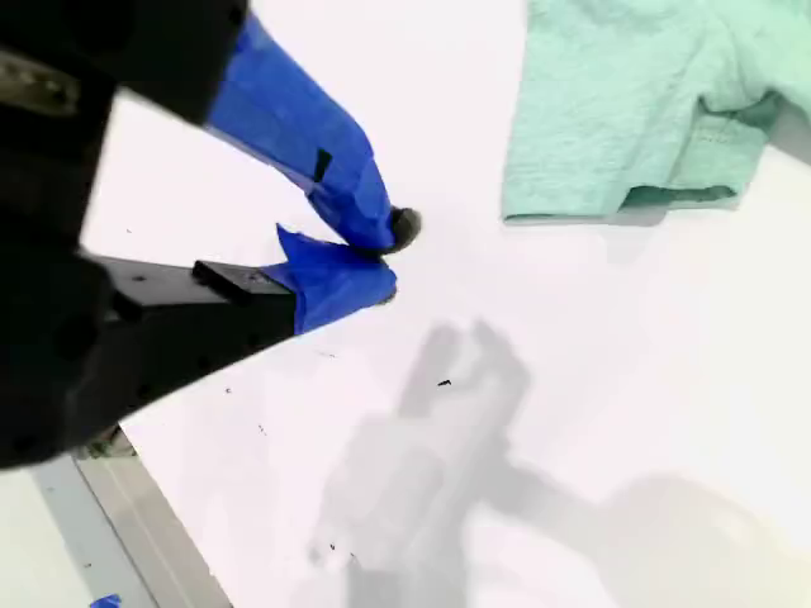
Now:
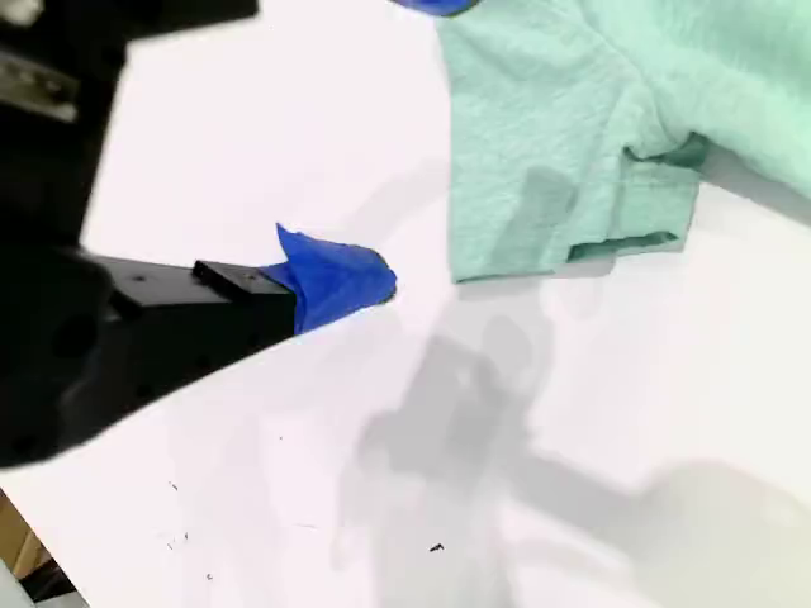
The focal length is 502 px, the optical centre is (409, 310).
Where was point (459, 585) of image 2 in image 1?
[461, 441]
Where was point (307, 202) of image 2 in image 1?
[391, 72]
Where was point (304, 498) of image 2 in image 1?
[329, 349]
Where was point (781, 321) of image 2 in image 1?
out of view
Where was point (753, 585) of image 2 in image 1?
[740, 464]
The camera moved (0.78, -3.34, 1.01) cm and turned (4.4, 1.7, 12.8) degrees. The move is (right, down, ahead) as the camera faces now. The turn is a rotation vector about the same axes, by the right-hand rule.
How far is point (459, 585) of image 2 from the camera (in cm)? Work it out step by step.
Match in image 1: (461, 441)
Lens distortion: small
Without the rotation = (461, 441) rotated by (-4.4, -1.7, -12.8) degrees = (480, 469)
Shift in y = 469 - 585 = -116 px
Pixels from centre = 469 - 310 = 159 px
Depth = (focal length * move down - pixels from centre * move ahead) / shift = (502 * (-3.34) - 159 * 1.01) / (-116) = (-1676.68 - 160.59) / (-116) = -1837.27 / (-116) = 15.8 cm
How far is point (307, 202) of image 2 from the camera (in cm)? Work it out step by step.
Match in image 1: (391, 72)
Lens distortion: small
Without the rotation = (391, 72) rotated by (-4.4, -1.7, -12.8) degrees = (330, 128)
Shift in y = 128 - 202 = -74 px
Pixels from centre = 128 - 310 = -182 px
Depth = (focal length * move down - pixels from centre * move ahead) / shift = (502 * (-3.34) - (-182) * 1.01) / (-74) = (-1676.68 - (-183.82)) / (-74) = -1492.86 / (-74) = 20.2 cm
